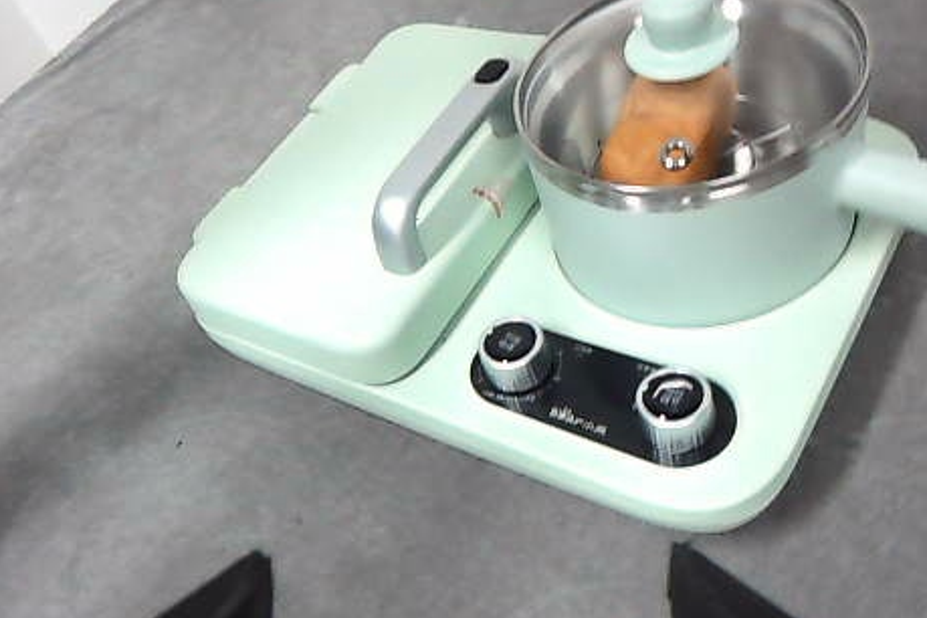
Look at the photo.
Q1. Which way should the wrist camera pan, right or left, to bring the steamer @ (711, 253) to the middle of the image?
A1. Right.

Q2. If a hook dragged the lid @ (790, 53) horizontally until it lined up with the picture's centre, would it move right or left?
A2. Left.

Q3. After turning this image 90 degrees to the right, is the lid @ (790, 53) in the top or bottom half?
A3. Bottom.

